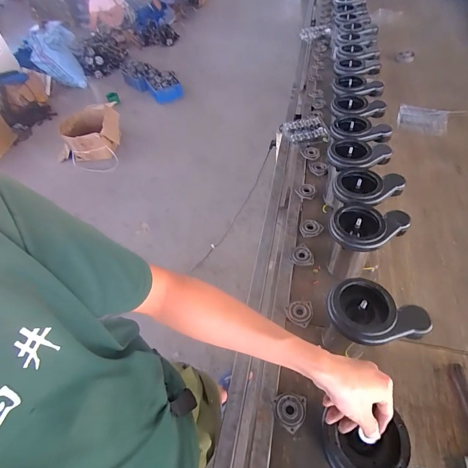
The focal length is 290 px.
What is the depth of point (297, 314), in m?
0.697
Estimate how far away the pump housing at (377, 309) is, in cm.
53.4
